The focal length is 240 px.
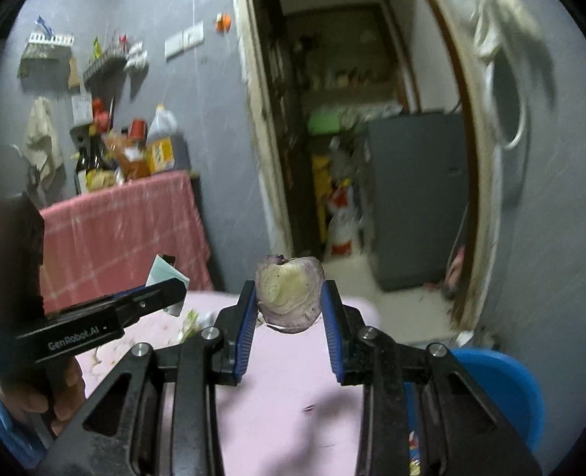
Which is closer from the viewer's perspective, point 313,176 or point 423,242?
point 423,242

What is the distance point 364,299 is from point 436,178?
0.688 metres

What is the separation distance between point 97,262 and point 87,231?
66mm

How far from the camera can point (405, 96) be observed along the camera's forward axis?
1.420m

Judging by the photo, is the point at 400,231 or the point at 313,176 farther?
the point at 313,176

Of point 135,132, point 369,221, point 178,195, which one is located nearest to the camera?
point 178,195

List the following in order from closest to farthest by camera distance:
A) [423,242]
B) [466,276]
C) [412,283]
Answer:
[466,276]
[423,242]
[412,283]

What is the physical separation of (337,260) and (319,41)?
5.945 ft

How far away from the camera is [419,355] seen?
67 millimetres

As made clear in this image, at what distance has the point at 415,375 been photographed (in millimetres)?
62

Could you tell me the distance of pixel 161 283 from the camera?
0.145m

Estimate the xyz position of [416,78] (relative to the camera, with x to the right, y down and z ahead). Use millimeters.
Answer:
(904, -1130, 1232)

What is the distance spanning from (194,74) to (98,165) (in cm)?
45.0

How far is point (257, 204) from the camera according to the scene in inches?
28.05

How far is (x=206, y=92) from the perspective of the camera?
610 mm

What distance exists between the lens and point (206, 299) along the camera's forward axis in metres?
0.407

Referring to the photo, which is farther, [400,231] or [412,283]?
[412,283]

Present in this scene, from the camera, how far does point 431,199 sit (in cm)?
92.5

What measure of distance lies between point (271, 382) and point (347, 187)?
4.856ft

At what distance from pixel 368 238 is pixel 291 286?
1343 millimetres

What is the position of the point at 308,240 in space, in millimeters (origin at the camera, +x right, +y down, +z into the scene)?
(103, 17, 1591)

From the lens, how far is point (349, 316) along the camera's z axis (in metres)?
0.089

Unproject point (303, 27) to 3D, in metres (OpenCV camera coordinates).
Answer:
(0.108, -1.818, 1.430)
